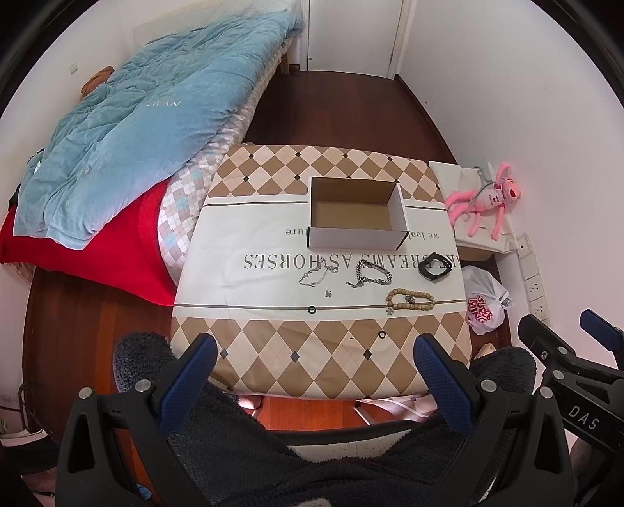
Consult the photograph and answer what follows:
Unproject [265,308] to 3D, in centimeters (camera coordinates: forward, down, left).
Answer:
(40.4, 7.4, 8.2)

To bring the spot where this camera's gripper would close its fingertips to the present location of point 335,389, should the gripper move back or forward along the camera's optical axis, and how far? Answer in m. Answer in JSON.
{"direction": "forward", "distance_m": 0.221}

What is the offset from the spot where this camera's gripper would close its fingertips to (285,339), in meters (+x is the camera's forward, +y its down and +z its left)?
(0.254, 0.088, 0.046)

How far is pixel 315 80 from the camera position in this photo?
1.650 m

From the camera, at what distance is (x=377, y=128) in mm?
1353

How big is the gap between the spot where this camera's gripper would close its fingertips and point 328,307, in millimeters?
283

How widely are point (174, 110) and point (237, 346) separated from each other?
549 mm

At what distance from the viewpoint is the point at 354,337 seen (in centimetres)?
38.9

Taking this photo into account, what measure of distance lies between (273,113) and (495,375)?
1.737m

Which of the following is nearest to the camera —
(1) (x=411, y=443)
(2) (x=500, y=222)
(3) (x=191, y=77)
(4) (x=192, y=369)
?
(4) (x=192, y=369)

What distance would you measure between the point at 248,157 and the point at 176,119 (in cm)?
21.9

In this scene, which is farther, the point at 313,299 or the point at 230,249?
the point at 230,249

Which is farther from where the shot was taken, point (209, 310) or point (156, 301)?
point (156, 301)

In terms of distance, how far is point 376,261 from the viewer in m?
0.449

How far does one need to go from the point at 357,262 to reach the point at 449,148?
1286mm

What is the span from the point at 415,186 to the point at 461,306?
310 mm

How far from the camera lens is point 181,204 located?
462 millimetres

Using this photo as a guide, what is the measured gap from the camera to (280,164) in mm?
547

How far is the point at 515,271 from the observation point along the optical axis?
733 millimetres

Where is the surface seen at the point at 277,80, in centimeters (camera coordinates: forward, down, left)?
(164.1, -163.8, 32.0)

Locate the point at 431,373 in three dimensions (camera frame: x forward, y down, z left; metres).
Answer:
(0.089, 0.048, -0.052)

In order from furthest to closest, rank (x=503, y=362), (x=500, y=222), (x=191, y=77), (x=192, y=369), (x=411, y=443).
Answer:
(x=500, y=222)
(x=191, y=77)
(x=503, y=362)
(x=411, y=443)
(x=192, y=369)

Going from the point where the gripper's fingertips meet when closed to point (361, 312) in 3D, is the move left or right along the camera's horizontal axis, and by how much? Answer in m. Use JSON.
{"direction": "right", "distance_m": 0.084}

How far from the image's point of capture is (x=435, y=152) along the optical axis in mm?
1294

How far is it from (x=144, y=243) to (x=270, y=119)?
50.52 inches

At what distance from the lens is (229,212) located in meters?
0.484

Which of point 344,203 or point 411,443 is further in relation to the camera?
point 344,203
